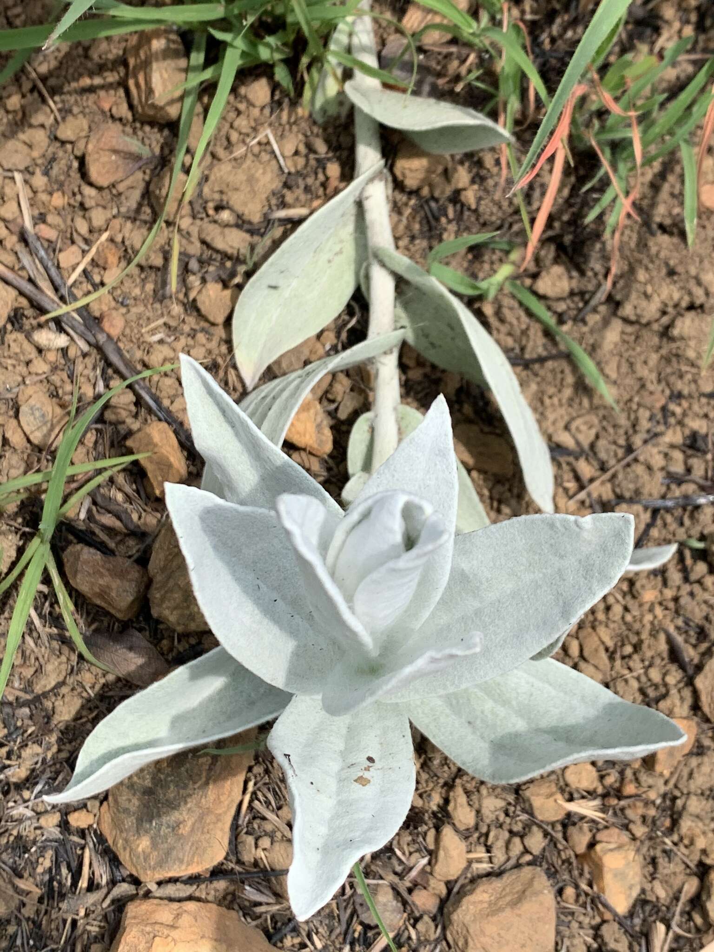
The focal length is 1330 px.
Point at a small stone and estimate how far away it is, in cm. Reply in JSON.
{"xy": [175, 812], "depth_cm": 27.8}
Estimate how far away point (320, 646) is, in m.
0.24
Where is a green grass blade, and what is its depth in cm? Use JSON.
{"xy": [69, 451], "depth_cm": 27.5}
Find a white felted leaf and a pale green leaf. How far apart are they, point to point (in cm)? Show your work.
White felted leaf: pixel (540, 723), depth ≈ 24.6 cm
Pale green leaf: pixel (472, 361), depth ≈ 30.8 cm
Gap in the image plane ≈ 7.3 cm
Depth gap = 30.8 - 24.6 = 6.2 cm
Straight-line distance = sqrt(gap in the image plane^2 + depth gap^2) = sqrt(7.3^2 + 6.2^2) = 9.6 cm
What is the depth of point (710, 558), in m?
0.32
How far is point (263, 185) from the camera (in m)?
0.32
